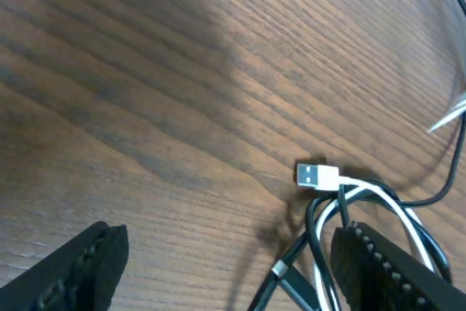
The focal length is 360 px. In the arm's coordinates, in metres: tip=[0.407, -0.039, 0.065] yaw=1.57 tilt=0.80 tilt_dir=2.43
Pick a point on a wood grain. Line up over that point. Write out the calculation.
Wood grain: pixel (128, 59)
Spot straight below the gripper: (134, 209)
Gap right in the image ≈ -0.006 m
Gap up in the image ≈ 0.066 m
Image right, in the arm's axes = (cos(yaw), sin(yaw)) = (cos(1.57), sin(1.57)) = (0.001, 1.000)
Image up, in the arm's axes = (-sin(yaw), cos(yaw)) = (-1.000, 0.001)
Move = gap right * image right + gap up * image up = -0.006 * (0.001, 1.000) + 0.066 * (-1.000, 0.001) = (-0.066, -0.006) m
Goal = tip + move = (0.407, -0.039) + (-0.066, -0.006) = (0.341, -0.045) m
Length of the move = sqrt((-0.066)^2 + (-0.006)^2) = 0.066 m
Lined up already (within 0.02 m)? 0.066 >= 0.02, so no
